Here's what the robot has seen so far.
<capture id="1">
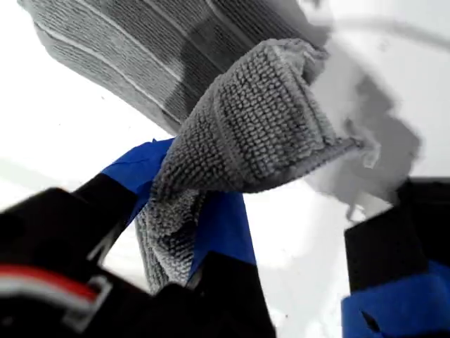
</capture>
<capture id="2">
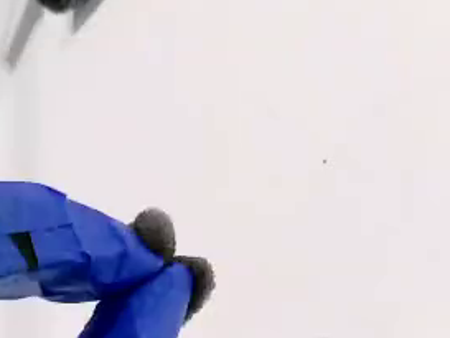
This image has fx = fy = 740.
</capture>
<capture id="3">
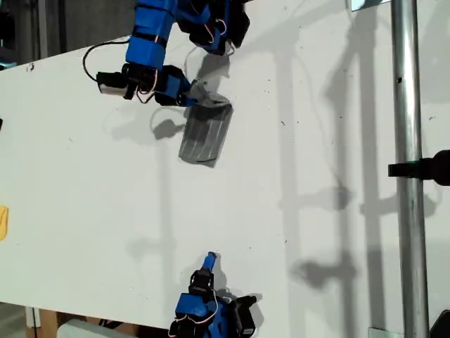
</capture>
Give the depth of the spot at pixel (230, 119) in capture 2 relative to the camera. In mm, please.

Somewhere near 208 mm.

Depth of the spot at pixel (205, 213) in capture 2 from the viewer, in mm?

I'd say 203 mm.

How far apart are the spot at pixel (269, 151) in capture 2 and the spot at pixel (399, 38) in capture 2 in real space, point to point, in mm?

44 mm or so.

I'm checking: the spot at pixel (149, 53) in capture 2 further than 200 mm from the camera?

yes

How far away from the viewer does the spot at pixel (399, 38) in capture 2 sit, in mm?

Roughly 162 mm from the viewpoint.

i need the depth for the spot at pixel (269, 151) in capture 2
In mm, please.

Approximately 187 mm.

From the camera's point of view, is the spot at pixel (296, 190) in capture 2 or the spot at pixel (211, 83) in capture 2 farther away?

The spot at pixel (211, 83) in capture 2 is more distant.

